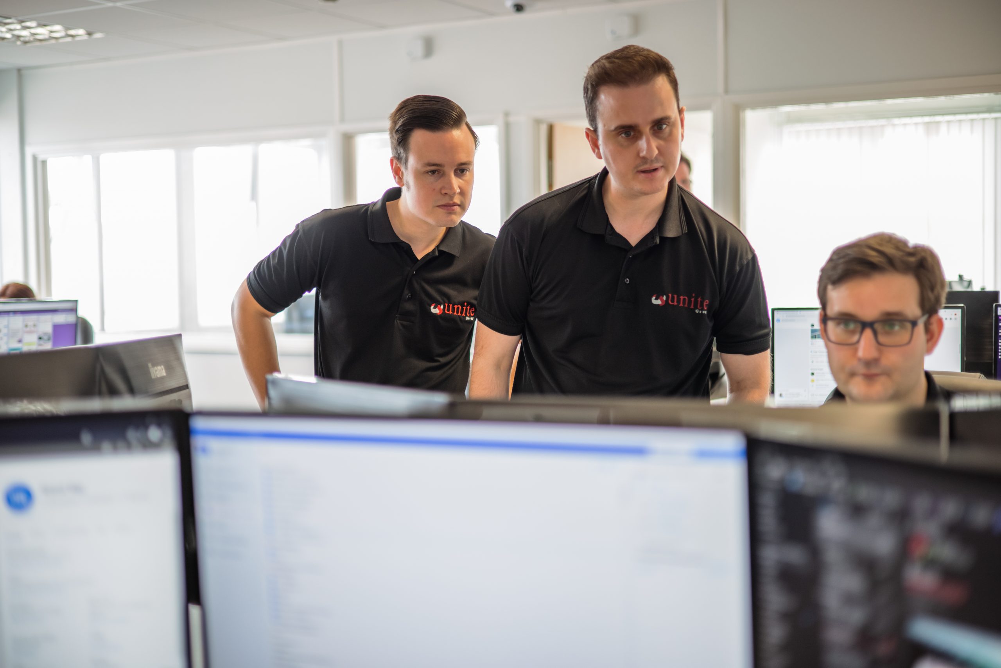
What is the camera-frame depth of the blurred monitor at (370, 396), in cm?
103.6
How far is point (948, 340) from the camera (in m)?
3.252
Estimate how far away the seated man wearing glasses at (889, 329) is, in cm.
140.5
